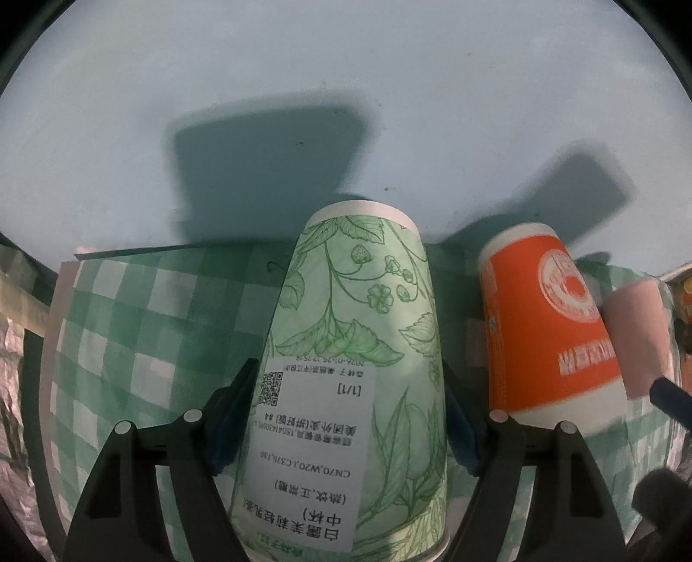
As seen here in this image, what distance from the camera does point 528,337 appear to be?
96 mm

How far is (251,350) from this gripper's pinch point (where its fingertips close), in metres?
0.05

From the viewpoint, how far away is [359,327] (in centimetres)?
7.7

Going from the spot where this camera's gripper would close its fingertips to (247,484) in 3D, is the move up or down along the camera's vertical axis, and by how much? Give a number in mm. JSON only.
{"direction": "down", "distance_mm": 24}

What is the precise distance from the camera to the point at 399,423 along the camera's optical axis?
6.5cm

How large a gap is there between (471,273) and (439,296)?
0.103 ft

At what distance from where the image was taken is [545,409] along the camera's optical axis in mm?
76

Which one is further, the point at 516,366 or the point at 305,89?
the point at 516,366

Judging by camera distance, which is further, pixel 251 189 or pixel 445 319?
pixel 445 319

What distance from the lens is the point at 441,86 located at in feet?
0.23

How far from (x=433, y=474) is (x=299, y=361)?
2.12 inches

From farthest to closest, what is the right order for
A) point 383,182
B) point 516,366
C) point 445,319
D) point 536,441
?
1. point 445,319
2. point 383,182
3. point 516,366
4. point 536,441

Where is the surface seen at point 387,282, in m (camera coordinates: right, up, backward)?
(0.014, 0.003, -0.086)

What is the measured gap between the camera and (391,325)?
0.258 feet

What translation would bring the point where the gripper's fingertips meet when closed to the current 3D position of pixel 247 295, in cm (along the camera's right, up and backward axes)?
(-5.8, 3.2, -2.2)

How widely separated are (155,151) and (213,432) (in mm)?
122

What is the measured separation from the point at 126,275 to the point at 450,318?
0.23 meters

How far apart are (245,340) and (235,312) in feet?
0.06

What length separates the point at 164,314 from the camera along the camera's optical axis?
0.14 metres

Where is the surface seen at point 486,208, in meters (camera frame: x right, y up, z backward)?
(0.081, 0.047, -0.131)

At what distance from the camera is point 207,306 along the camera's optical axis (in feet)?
0.49

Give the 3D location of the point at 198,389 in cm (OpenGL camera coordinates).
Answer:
(-8.5, -5.7, -13.1)

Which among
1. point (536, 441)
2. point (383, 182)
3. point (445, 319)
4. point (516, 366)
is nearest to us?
point (536, 441)

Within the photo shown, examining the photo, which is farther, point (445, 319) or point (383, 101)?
point (445, 319)

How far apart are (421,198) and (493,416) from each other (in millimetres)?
108

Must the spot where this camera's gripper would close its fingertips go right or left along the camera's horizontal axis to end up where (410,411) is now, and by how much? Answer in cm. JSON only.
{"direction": "right", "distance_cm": 1.9}

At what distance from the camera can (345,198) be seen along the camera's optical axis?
13.1 centimetres
